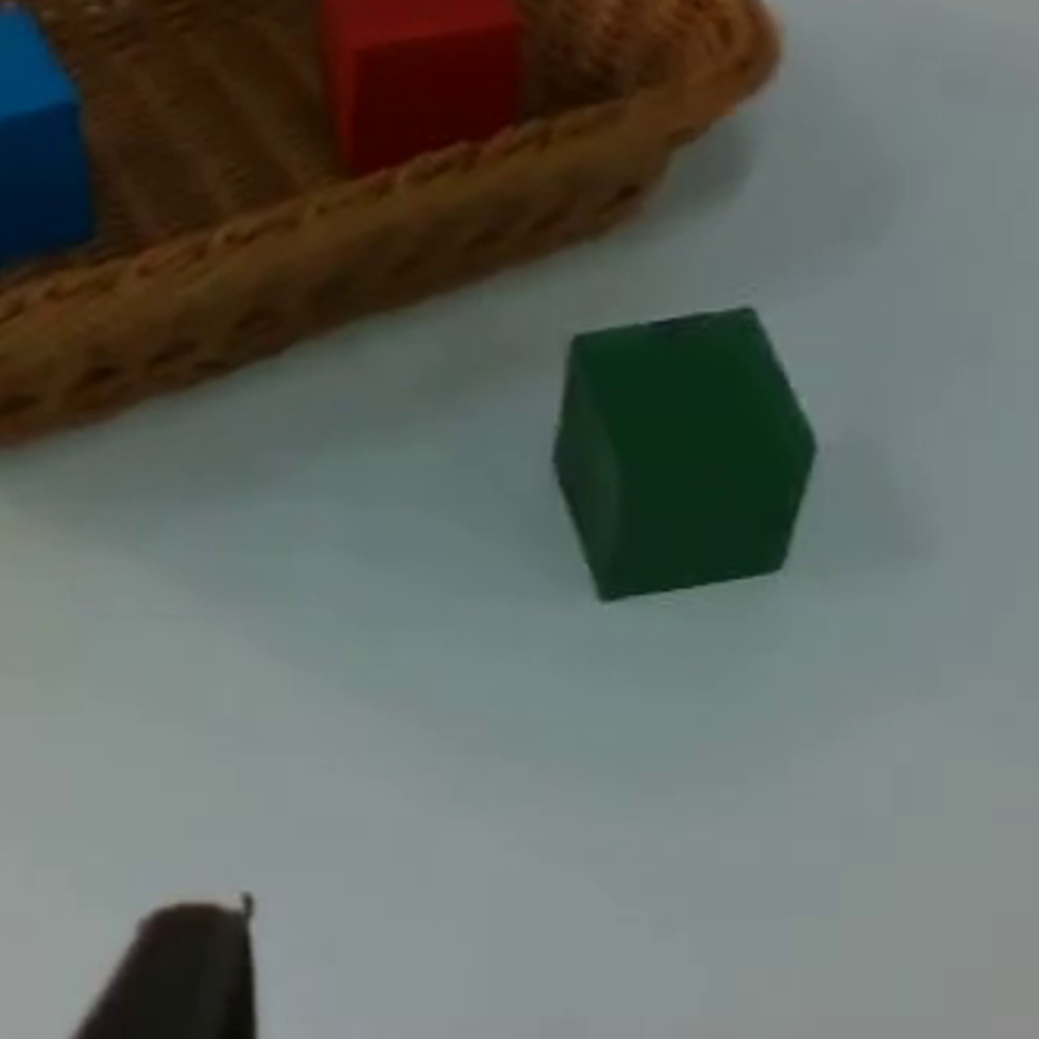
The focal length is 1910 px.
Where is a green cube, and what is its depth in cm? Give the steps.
Location: (684, 454)
Edges: (662, 322), (705, 583)
Span in pixels = √((705 − 662)² + (583 − 322)²) = 265 px
Actual span ≈ 6.6 cm
Depth = focal length × actual span ÷ span in pixels = 1910 × 6.6 ÷ 265 = 47.6 cm
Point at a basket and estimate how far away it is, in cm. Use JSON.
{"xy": [184, 322], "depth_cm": 50.3}
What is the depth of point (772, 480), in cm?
45.7
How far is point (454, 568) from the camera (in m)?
0.49
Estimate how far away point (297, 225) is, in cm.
48.4
